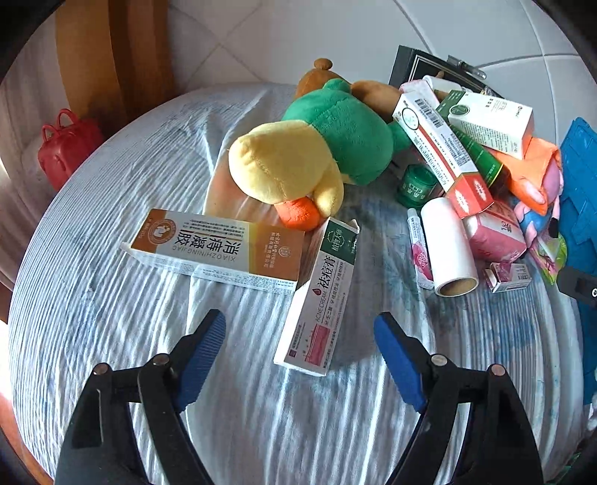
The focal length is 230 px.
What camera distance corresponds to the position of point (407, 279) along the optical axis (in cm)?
19.5

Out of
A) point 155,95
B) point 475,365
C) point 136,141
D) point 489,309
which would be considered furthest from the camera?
point 155,95

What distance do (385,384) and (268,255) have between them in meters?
0.13

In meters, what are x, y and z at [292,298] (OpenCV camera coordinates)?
(-0.004, 0.036, 0.175)

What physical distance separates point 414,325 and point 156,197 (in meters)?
0.30

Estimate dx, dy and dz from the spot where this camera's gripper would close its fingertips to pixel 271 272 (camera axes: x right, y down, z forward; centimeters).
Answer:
(-1.8, -2.1, 2.5)

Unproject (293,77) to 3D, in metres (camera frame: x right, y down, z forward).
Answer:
(-0.010, -0.456, 0.469)

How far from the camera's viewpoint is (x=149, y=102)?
0.43 m

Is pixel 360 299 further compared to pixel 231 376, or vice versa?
pixel 360 299

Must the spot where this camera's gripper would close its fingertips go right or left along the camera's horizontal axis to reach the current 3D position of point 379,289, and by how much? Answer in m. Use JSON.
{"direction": "right", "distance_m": 0.071}

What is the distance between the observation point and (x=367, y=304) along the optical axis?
0.589 feet

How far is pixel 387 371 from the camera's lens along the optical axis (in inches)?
5.85

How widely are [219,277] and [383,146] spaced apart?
0.18m

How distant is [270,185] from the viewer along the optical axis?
0.16 meters

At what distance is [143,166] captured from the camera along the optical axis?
10.13 inches

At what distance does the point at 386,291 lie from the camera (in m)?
0.19

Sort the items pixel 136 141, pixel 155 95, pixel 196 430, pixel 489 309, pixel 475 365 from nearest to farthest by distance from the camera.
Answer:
pixel 196 430, pixel 475 365, pixel 489 309, pixel 136 141, pixel 155 95

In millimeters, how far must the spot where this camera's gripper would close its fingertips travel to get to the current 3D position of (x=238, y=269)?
52

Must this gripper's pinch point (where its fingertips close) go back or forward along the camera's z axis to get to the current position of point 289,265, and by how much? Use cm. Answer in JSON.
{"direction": "forward", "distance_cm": 2.9}

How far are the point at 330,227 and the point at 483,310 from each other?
0.19 meters

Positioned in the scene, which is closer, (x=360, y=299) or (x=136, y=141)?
(x=360, y=299)

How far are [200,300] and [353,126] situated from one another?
0.631 ft

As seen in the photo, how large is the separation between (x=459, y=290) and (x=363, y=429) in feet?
0.51

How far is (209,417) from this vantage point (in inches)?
4.73

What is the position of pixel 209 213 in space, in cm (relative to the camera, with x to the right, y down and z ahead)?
(-8.6, -3.8, 21.1)

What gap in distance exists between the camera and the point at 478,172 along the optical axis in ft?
0.54

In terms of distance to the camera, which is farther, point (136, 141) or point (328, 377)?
point (136, 141)
